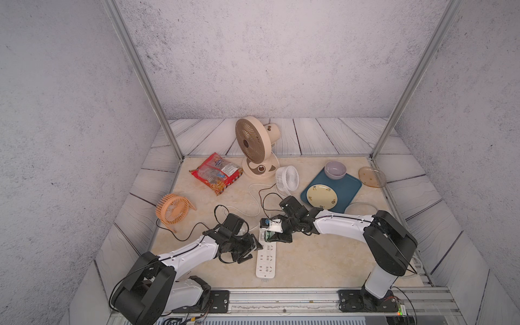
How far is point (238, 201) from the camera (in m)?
1.036
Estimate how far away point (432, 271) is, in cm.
84.1
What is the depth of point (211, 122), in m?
1.101
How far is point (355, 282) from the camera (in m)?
0.796
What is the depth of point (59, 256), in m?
0.537
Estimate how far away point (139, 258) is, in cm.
45.1
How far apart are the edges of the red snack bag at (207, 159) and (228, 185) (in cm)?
22.0
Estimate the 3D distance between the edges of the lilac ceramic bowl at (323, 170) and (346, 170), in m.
0.121
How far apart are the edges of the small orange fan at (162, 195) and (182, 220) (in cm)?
14.8
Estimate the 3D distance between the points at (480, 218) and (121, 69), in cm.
135.0
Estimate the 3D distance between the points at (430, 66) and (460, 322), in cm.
97.1
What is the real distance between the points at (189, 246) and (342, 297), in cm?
58.7
